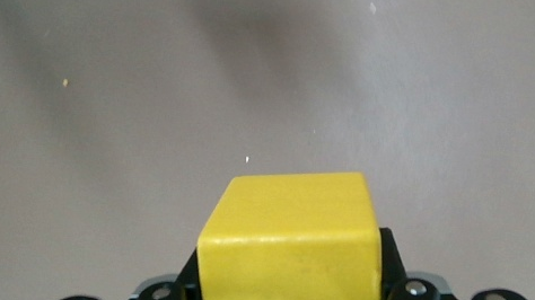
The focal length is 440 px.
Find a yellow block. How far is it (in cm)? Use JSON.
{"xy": [288, 245], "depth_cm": 12.8}
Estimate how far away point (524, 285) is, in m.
0.40
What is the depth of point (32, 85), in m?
0.37
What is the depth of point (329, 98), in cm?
37.6
